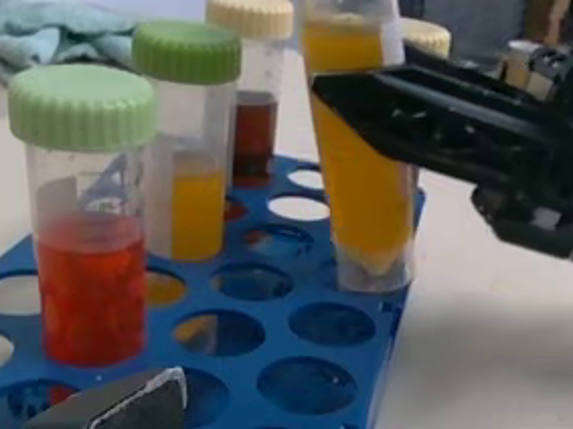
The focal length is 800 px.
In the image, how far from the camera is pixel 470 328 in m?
0.343

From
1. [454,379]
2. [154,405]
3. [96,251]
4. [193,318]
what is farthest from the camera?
[454,379]

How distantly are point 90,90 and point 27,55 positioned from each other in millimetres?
449

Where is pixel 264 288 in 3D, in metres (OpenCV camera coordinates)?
(-0.008, 0.027, 0.288)

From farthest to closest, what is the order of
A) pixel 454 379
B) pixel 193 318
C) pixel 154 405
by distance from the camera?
pixel 454 379 > pixel 193 318 > pixel 154 405

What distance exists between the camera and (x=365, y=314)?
0.260 m

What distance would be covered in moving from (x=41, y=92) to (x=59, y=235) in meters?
0.035

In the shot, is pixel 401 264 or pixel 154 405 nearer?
pixel 154 405

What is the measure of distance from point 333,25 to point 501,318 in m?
0.174

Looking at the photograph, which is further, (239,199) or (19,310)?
(239,199)

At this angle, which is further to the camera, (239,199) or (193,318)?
(239,199)

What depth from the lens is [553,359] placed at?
0.324 meters

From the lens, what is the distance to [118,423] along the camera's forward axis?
7.9 cm

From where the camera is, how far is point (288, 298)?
26.6 cm

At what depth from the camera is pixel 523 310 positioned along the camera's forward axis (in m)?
0.360

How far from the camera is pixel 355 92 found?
0.244m

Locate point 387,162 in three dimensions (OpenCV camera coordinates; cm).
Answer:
(3.2, -1.6, 25.3)

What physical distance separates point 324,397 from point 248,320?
1.60 inches

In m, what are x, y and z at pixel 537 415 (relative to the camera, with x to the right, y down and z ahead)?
(0.094, 0.075, 0.285)

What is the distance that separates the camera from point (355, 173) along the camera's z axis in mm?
256

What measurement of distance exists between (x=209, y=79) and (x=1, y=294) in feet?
0.342

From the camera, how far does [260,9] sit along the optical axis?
1.048ft

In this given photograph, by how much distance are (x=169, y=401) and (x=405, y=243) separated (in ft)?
0.606
